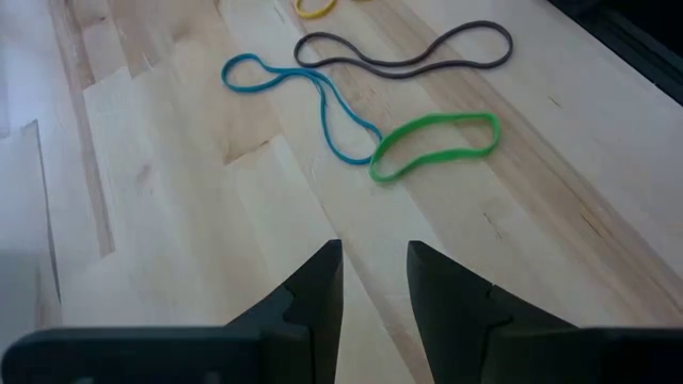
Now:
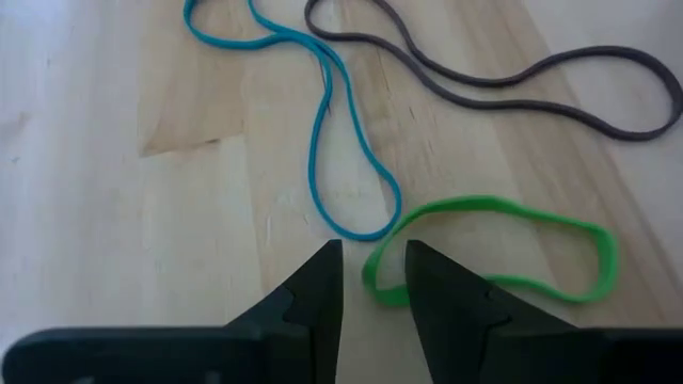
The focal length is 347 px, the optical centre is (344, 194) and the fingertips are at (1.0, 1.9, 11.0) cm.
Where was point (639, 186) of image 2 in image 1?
[503, 88]
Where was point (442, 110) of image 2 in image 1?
[389, 84]
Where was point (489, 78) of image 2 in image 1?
[409, 59]
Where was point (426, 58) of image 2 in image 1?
[371, 59]
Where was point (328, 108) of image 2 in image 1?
[325, 104]
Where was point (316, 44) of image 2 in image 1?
[307, 71]
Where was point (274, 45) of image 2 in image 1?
[282, 80]
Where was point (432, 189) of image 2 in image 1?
[395, 124]
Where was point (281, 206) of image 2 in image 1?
[316, 162]
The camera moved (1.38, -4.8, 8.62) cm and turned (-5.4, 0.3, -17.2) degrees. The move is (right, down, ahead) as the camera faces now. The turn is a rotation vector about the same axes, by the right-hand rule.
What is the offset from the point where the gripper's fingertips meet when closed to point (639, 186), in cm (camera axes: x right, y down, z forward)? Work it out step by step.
In image 1: (503, 88)
Lens distortion: small
Corrected for the turn = (503, 88) rotated by (5.4, -0.3, 17.2) degrees = (535, 106)
Shift in x = 535 − 639 = -104 px
Pixels from centre = 535 − 344 = 191 px
Depth = (focal length × move right − pixels from centre × move ahead) / shift = (347 × 1.38 − 191 × 8.62) / (-104) = (478.86 − 1646.42) / (-104) = -1167.56 / (-104) = 11.2 cm
Right of the camera ≈ 9.7 cm
Down from the camera ≈ -0.3 cm
From the fingertips = (right, down, depth) − fingertips = (9.7, -0.3, 11.2) − (1.0, 1.9, 11.0) = (8.7, -2.2, 0.2) cm
Between the fingers? no
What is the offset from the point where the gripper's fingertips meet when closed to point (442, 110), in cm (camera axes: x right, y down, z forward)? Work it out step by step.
In image 1: (389, 84)
Lens distortion: small
Corrected for the turn = (389, 84) rotated by (5.4, -0.3, 17.2) degrees = (425, 66)
Shift in y = 66 − 110 = -44 px
Pixels from centre = 66 − 194 = -128 px
Depth = (focal length × move down − pixels from centre × move ahead) / shift = (347 × (-4.8) − (-128) × 8.62) / (-44) = (-1665.6 − (-1103.36)) / (-44) = -562.24 / (-44) = 12.8 cm
Right of the camera = (x − centre x) × depth / focal length = (442 − 344) × 12.8 / 347 = 3.6 cm
Down from the camera = (y − centre y) × depth / focal length = (110 − 194) × 12.8 / 347 = -3.1 cm
From the fingertips = (right, down, depth) − fingertips = (3.6, -3.1, 12.8) − (1.0, 1.9, 11.0) = (2.6, -5.0, 1.8) cm
Between the fingers? no
